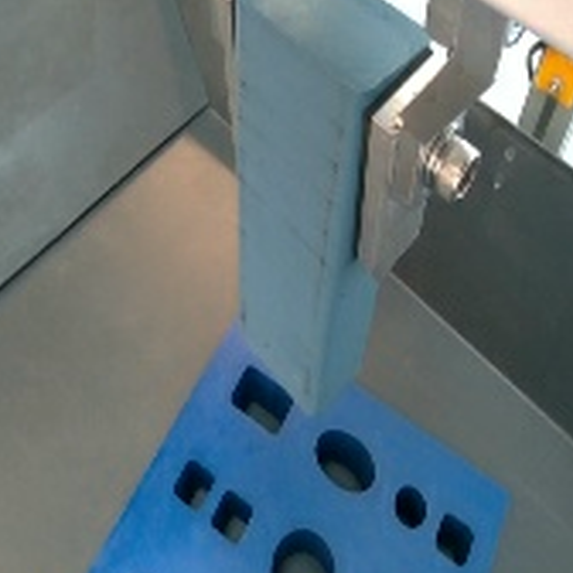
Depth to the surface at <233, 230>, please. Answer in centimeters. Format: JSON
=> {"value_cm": 53.7}
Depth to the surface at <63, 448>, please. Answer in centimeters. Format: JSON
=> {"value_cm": 43.7}
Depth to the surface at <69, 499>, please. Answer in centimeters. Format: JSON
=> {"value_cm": 41.9}
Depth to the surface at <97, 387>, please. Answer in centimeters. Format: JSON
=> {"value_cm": 46.1}
